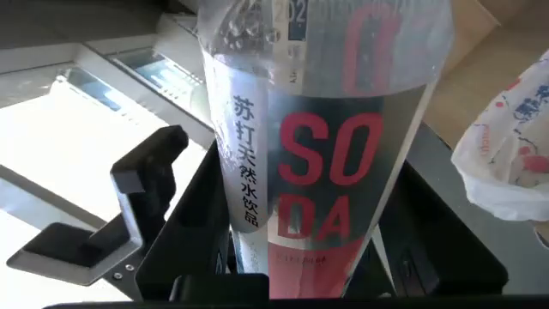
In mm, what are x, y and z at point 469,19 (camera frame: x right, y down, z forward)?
(586, -401, 833)

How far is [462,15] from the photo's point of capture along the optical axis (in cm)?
83.1

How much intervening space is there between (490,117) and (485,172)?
11.3cm

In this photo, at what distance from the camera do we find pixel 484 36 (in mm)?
849

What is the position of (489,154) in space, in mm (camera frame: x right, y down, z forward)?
(422, 3, 545)

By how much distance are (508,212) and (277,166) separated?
22.40 inches

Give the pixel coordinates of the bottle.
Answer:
(325, 128)

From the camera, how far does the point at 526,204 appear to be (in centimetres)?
44.3

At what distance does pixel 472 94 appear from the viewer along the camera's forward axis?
76.3cm

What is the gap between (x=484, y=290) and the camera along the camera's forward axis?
64 millimetres

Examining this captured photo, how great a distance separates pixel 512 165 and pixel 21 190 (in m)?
1.227

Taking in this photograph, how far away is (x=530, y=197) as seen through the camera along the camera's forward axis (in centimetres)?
42.1

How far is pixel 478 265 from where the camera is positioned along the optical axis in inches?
2.60

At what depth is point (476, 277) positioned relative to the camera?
0.064m
